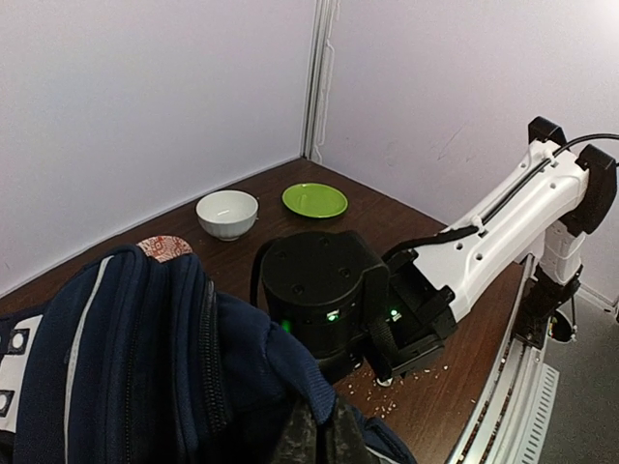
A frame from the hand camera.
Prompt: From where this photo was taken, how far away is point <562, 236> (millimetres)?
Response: Maybe 363 mm.

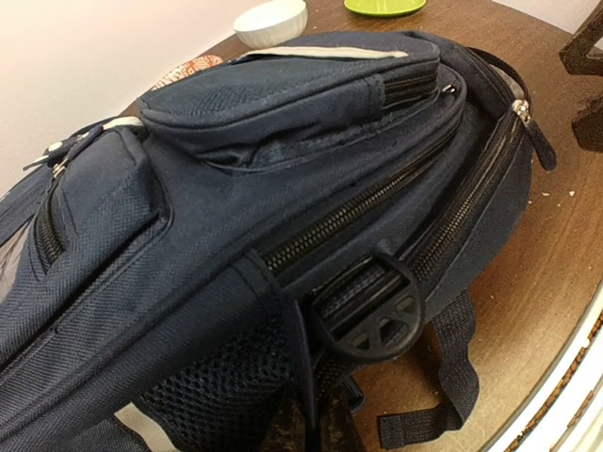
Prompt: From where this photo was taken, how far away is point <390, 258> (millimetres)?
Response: Maybe 97 mm.

